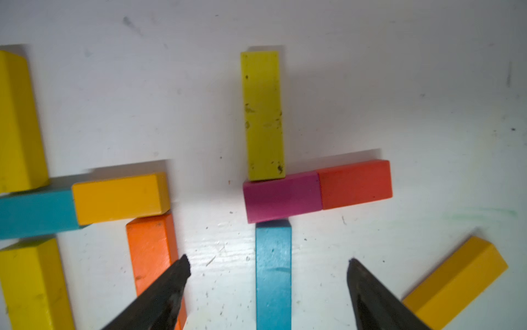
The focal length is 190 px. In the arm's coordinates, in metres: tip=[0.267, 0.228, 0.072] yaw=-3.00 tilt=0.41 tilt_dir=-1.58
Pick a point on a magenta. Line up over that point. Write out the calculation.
Magenta: at (282, 199)
Where the gripper would land: (259, 229)
Gap right in the picture ≈ 0.017 m
Gap up in the picture ≈ 0.023 m
Picture right, in the arm's axes = (cos(yaw), sin(yaw)) = (cos(-3.00), sin(-3.00)) = (-0.990, -0.141)
Picture up, in the arm's axes = (-sin(yaw), cos(yaw)) = (0.141, -0.990)
Move = gap right · picture right + gap up · picture up = 0.017 · (-0.990, -0.141) + 0.023 · (0.141, -0.990) = (-0.014, -0.025) m
New position = tip + move = (0.267, 0.228) + (-0.014, -0.025) = (0.253, 0.203) m
Length of the move = √((-0.014)² + (-0.025)²) = 0.029 m
Lined up to begin with (within 0.02 m)? 0.029 ≥ 0.02, so no
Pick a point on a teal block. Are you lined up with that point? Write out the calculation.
Teal block: at (273, 299)
Where the gripper would land: (259, 229)
Gap right in the picture ≈ 0.011 m
Gap up in the picture ≈ -0.054 m
Picture right, in the arm's axes = (cos(yaw), sin(yaw)) = (cos(-3.00), sin(-3.00)) = (-0.990, -0.141)
Picture up, in the arm's axes = (-sin(yaw), cos(yaw)) = (0.141, -0.990)
Move = gap right · picture right + gap up · picture up = 0.011 · (-0.990, -0.141) + (-0.054) · (0.141, -0.990) = (-0.019, 0.052) m
New position = tip + move = (0.267, 0.228) + (-0.019, 0.052) = (0.248, 0.280) m
Length of the move = √((-0.019)² + 0.052²) = 0.055 m
Lined up (within 0.02 m)? 0.055 ≥ 0.02, so no
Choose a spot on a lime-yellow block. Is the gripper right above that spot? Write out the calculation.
Lime-yellow block: at (264, 114)
Where the gripper would land: (259, 229)
Gap right in the picture ≈ 0.003 m
Gap up in the picture ≈ 0.081 m
Picture right, in the arm's axes = (cos(yaw), sin(yaw)) = (cos(-3.00), sin(-3.00)) = (-0.990, -0.141)
Picture up, in the arm's axes = (-sin(yaw), cos(yaw)) = (0.141, -0.990)
Move = gap right · picture right + gap up · picture up = 0.003 · (-0.990, -0.141) + 0.081 · (0.141, -0.990) = (0.008, -0.081) m
New position = tip + move = (0.267, 0.228) + (0.008, -0.081) = (0.275, 0.147) m
Length of the move = √(0.008² + (-0.081)²) = 0.081 m
Lined up (within 0.02 m)? 0.081 ≥ 0.02, so no
